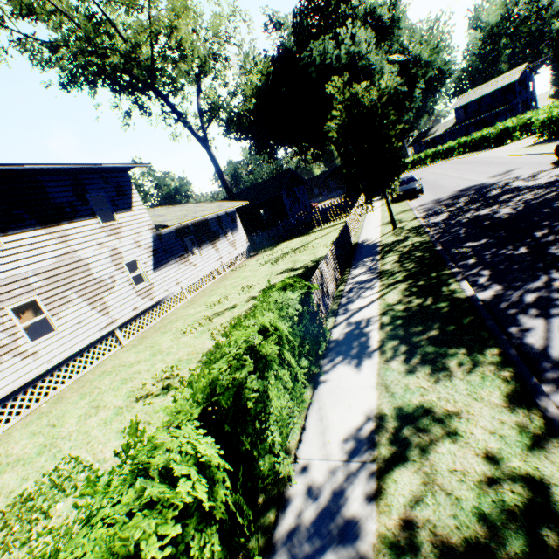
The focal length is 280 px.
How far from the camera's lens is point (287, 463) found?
379cm

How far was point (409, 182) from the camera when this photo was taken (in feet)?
75.0

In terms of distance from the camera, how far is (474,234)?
998 centimetres

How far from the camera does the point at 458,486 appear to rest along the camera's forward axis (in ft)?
9.75

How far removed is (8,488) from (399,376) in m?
8.57

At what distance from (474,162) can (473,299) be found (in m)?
30.3

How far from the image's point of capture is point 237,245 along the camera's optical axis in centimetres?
2416

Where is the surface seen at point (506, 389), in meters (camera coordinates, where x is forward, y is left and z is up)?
(3.82, -3.10, -1.50)

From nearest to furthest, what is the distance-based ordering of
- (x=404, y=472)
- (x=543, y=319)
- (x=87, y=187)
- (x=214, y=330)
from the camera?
(x=404, y=472) → (x=543, y=319) → (x=214, y=330) → (x=87, y=187)

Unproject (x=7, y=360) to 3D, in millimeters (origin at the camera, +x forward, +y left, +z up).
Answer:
(9414, 9164, -2721)

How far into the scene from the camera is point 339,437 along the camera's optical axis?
4094 mm

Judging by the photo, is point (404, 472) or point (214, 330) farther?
point (214, 330)

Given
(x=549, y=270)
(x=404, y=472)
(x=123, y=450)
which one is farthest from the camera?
(x=549, y=270)

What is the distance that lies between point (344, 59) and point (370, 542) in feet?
123

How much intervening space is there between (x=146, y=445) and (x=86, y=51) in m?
33.3

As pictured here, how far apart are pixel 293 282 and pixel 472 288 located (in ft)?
14.1

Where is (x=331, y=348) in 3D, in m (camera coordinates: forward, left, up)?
(6.37, -1.18, -1.56)

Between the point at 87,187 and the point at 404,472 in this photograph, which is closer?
the point at 404,472

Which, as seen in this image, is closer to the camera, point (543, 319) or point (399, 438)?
point (399, 438)

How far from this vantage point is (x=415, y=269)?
344 inches

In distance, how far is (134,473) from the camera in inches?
104

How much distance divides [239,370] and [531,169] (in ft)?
70.4

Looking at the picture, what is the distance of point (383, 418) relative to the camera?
13.5 feet
